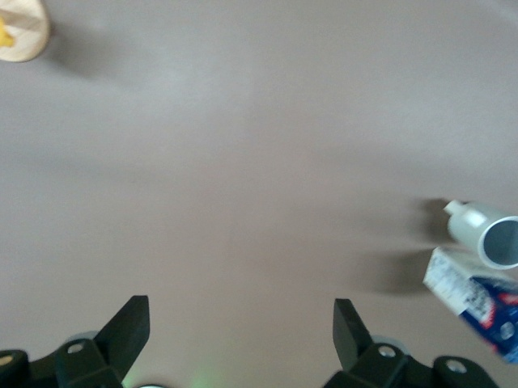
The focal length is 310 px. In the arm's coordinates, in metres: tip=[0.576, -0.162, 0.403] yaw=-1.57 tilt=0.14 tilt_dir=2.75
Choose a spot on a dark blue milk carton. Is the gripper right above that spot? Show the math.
Dark blue milk carton: at (479, 293)
Where the gripper would land: (267, 183)
Offset right in the image ≈ 0.312 m
Offset up in the image ≈ -0.144 m
Image right, in the arm's axes = (cos(yaw), sin(yaw)) = (cos(-1.57), sin(-1.57)) = (0.001, -1.000)
Image up, in the arm's axes = (-sin(yaw), cos(yaw)) = (1.000, 0.001)
Move = offset right × image right + offset up × image up = 0.312 × (0.001, -1.000) + (-0.144) × (1.000, 0.001) = (-0.144, -0.312) m
Target = tip + move = (0.576, -0.162) + (-0.144, -0.312) = (0.432, -0.474) m
Distance to move = √((-0.144)² + (-0.312)²) = 0.344 m
Lined up (within 0.02 m)? 0.344 ≥ 0.02, so no
